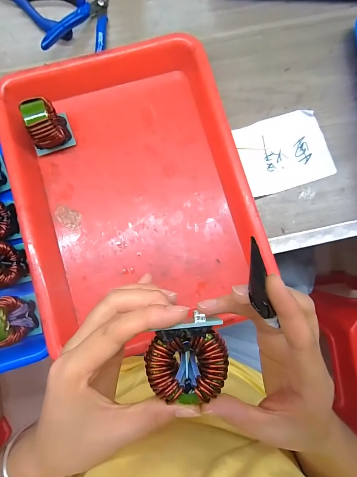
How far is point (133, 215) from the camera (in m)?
0.273
